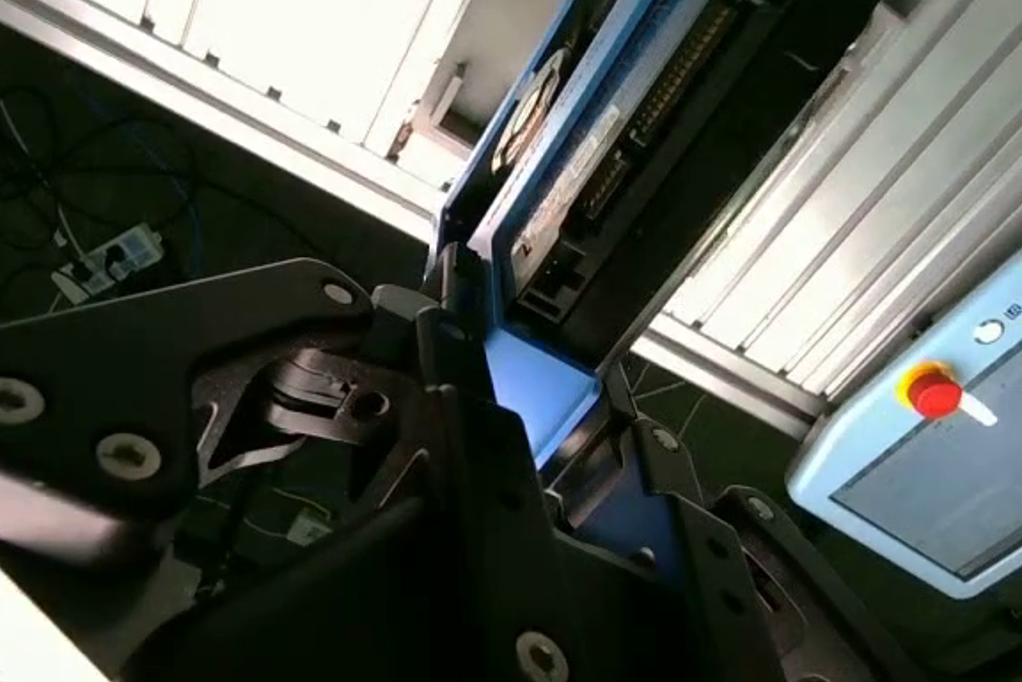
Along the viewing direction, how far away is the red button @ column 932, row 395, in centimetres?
45.3 centimetres
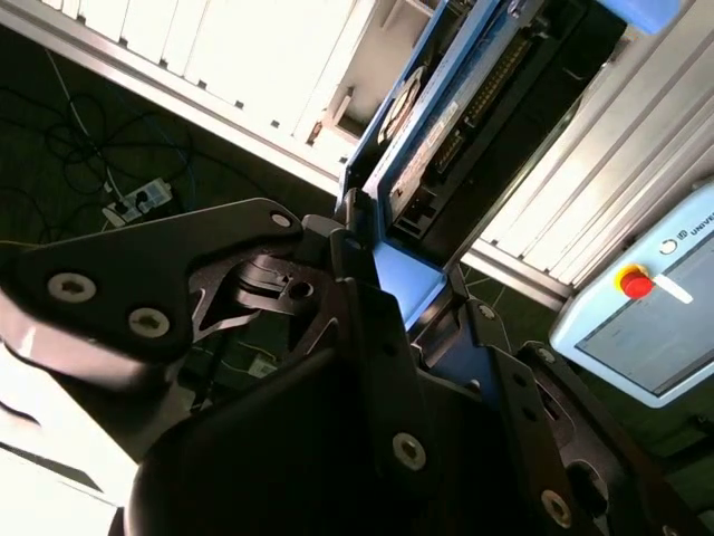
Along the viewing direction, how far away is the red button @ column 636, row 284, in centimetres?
47.6 centimetres
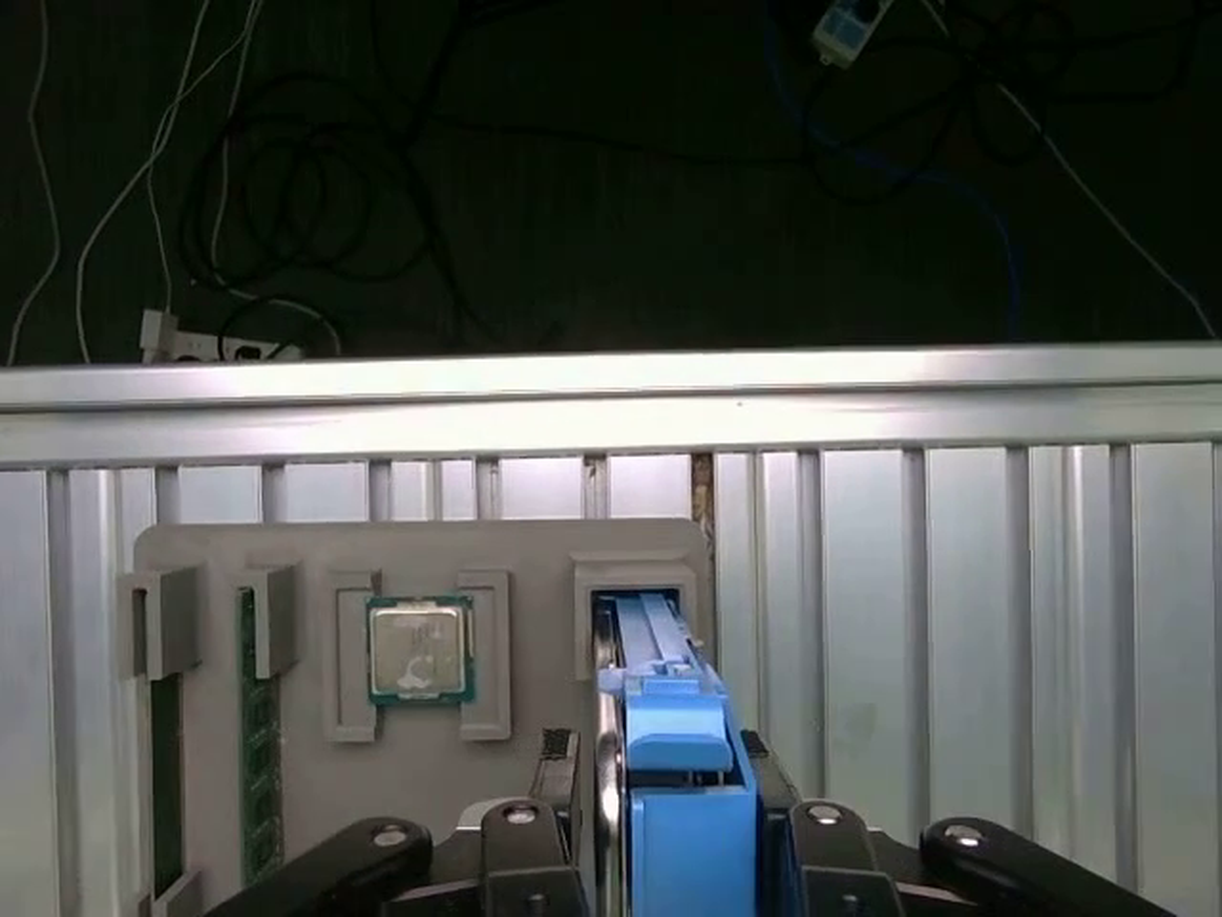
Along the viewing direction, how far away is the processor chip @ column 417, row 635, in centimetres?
25.9 centimetres
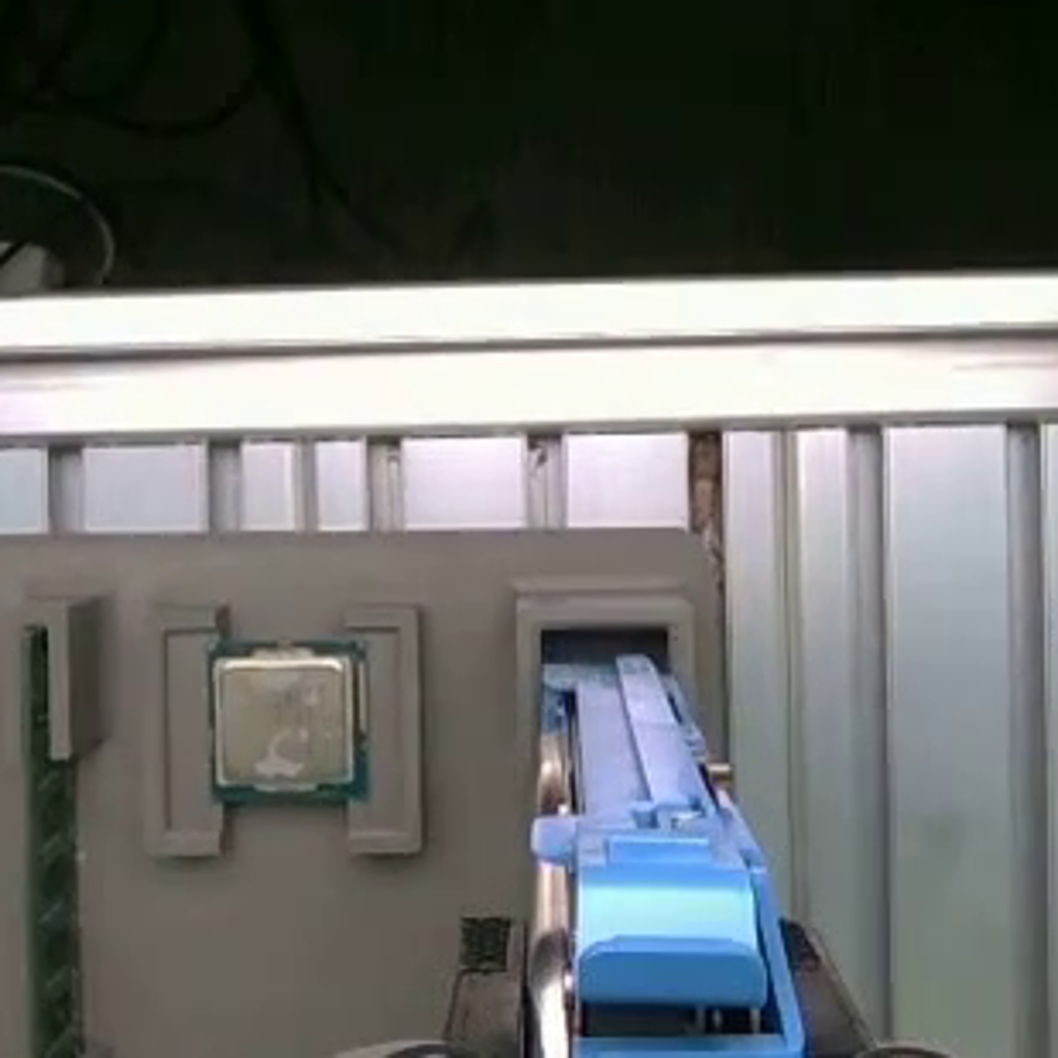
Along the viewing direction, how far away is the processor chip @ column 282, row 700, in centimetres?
31.7 centimetres
